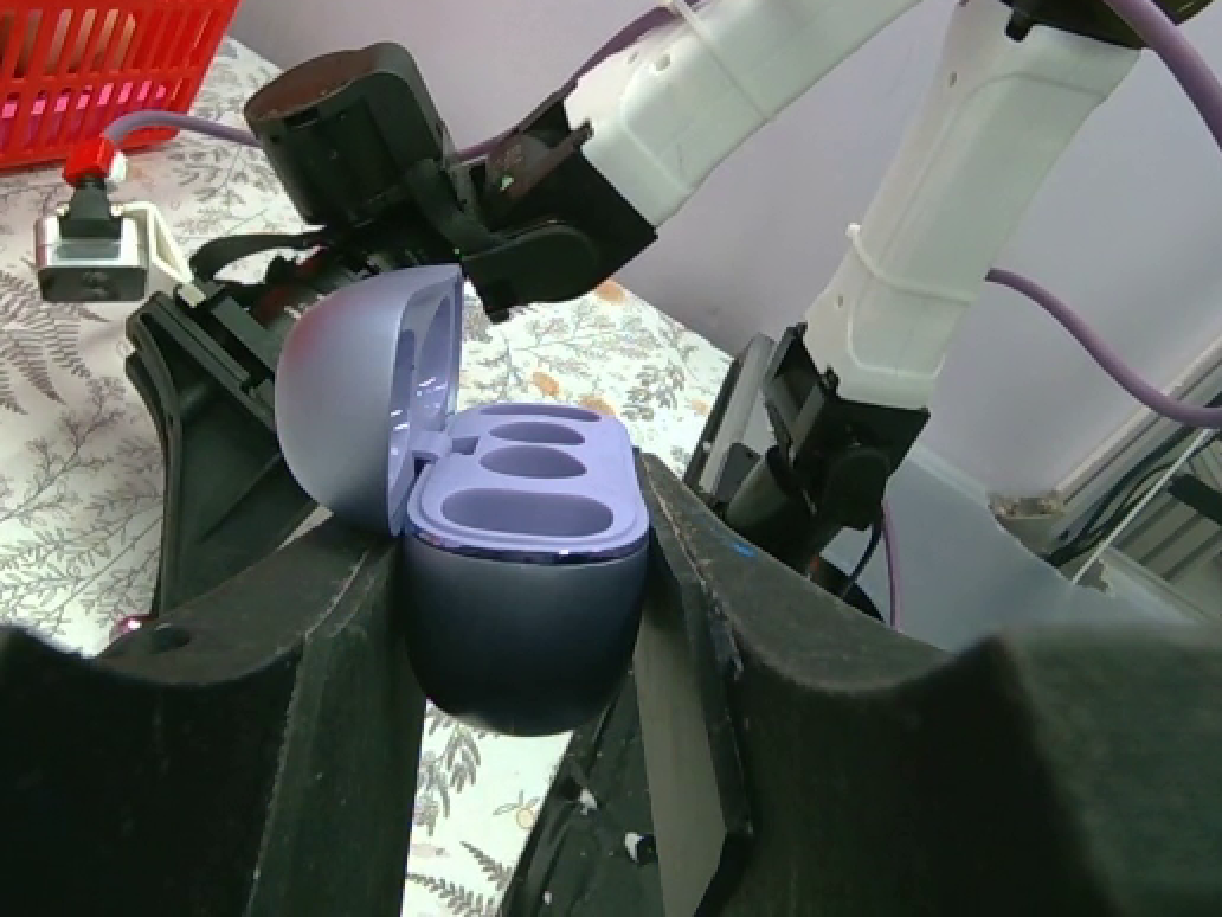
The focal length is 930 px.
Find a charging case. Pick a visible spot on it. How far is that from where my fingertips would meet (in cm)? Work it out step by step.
Where the fingertips would meet: at (531, 469), depth ≈ 14.9 cm
Charging case: at (515, 508), depth ≈ 10.4 cm
Forward = object depth − fingertip depth = 10.4 − 14.9 = -4.5 cm
Right of the fingertips ≈ -0.1 cm
Down from the fingertips ≈ -0.1 cm
Distance = √(forward² + right² + down²) = √((-4.5)² + (-0.1)² + (-0.1)²) = 4.5 cm
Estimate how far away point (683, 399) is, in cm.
69.2
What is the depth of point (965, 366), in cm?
77.3
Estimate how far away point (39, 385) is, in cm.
42.8
